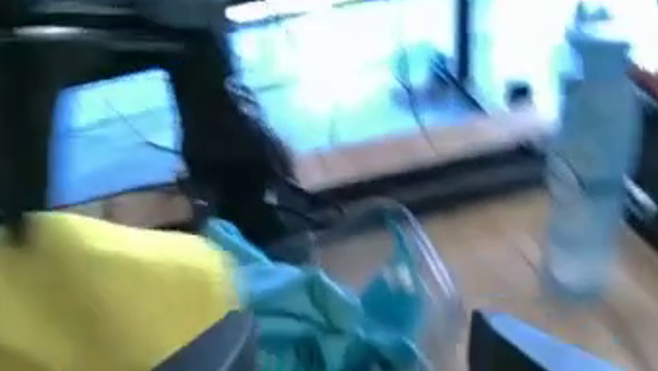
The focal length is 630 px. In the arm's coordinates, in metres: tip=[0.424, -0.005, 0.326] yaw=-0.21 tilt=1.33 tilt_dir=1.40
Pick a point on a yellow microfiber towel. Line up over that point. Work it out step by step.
Yellow microfiber towel: pixel (96, 321)
Going straight down, the gripper lands: below the picture
Gap right in the picture ≈ -0.091 m
Gap up in the picture ≈ 0.076 m
Picture right, in the arm's axes = (cos(yaw), sin(yaw)) = (cos(-0.21), sin(-0.21)) = (0.978, -0.208)
Picture up, in the arm's axes = (-sin(yaw), cos(yaw)) = (0.208, 0.978)
Move = gap right · picture right + gap up · picture up = -0.091 · (0.978, -0.208) + 0.076 · (0.208, 0.978) = (-0.073, 0.093) m
Goal = tip + move = (0.424, -0.005) + (-0.073, 0.093) = (0.351, 0.088) m
Length of the move = √((-0.073)² + 0.093²) = 0.118 m
Lined up before moving (within 0.02 m)? 0.118 ≥ 0.02, so no
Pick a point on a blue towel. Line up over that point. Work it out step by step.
Blue towel: pixel (342, 362)
Going straight down, the gripper lands: below the picture
Gap right in the picture ≈ -0.025 m
Gap up in the picture ≈ 0.238 m
Picture right, in the arm's axes = (cos(yaw), sin(yaw)) = (cos(-0.21), sin(-0.21)) = (0.978, -0.208)
Picture up, in the arm's axes = (-sin(yaw), cos(yaw)) = (0.208, 0.978)
Move = gap right · picture right + gap up · picture up = -0.025 · (0.978, -0.208) + 0.238 · (0.208, 0.978) = (0.025, 0.238) m
Goal = tip + move = (0.424, -0.005) + (0.025, 0.238) = (0.449, 0.233) m
Length of the move = √(0.025² + 0.238²) = 0.239 m
Lined up before moving (within 0.02 m)? 0.239 ≥ 0.02, so no
